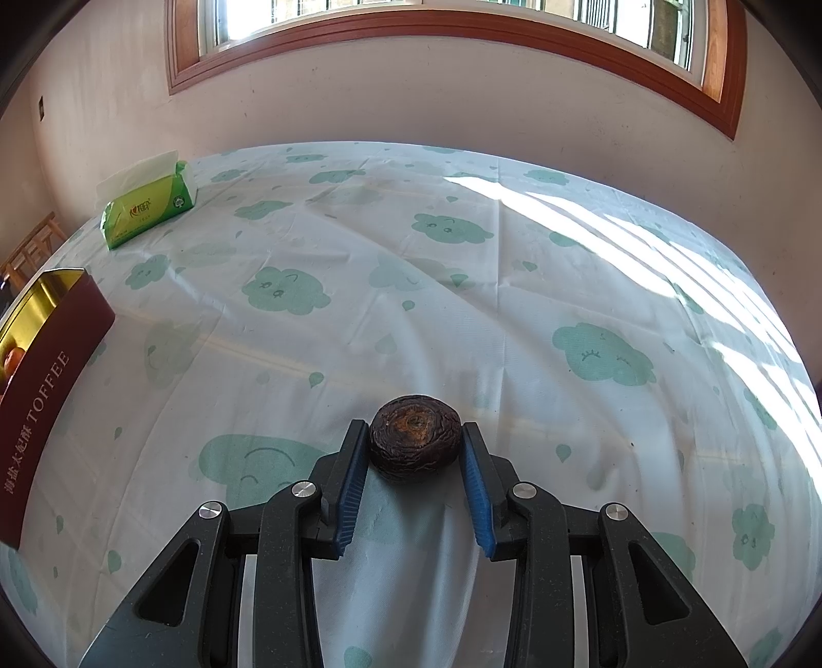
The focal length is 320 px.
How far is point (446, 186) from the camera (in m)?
0.30
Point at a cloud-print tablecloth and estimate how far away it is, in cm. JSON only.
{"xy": [463, 309], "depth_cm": 17.8}
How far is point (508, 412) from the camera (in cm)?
13.6
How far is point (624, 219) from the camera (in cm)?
29.8
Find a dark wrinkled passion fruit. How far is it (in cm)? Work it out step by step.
Location: (414, 437)
Edges: (370, 438), (460, 438)
Apparent size = 460 - 370 = 90 px
True size ≈ 3.3 cm
Depth = focal length * true size / apparent size = 320 * 3.3 / 90 = 11.7 cm
